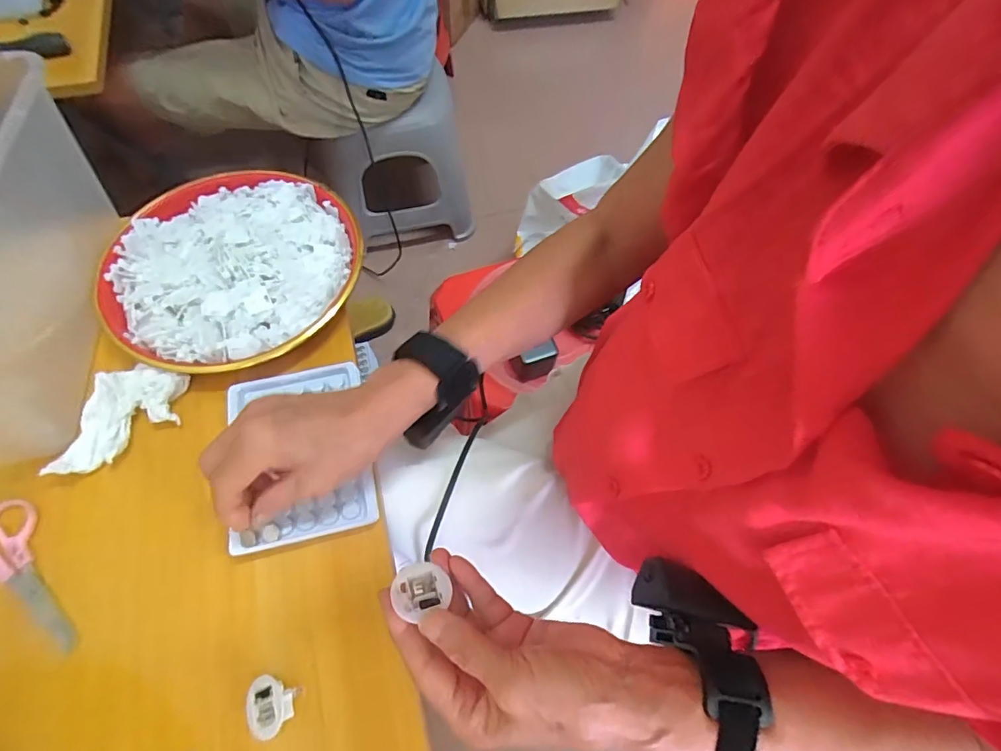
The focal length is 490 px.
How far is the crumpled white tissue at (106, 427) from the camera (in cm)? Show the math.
Edge pixels: (40, 469), (190, 382)
Actual size ≈ 13.2 cm
Size in pixels = √((190 - 40)² + (469 - 382)²) = 173 px
Distance = focal length × actual size / size in pixels = 490 × 13.2 / 173 = 37.4 cm
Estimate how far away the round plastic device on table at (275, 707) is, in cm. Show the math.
Edge pixels: (267, 674), (267, 741)
Actual size ≈ 4.2 cm
Size in pixels = 741 - 674 = 67 px
Distance = focal length × actual size / size in pixels = 490 × 4.2 / 67 = 30.7 cm
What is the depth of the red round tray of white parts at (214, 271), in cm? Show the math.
Edge pixels: (98, 271), (360, 271)
Actual size ≈ 23.3 cm
Size in pixels = 360 - 98 = 262 px
Distance = focal length × actual size / size in pixels = 490 × 23.3 / 262 = 43.6 cm
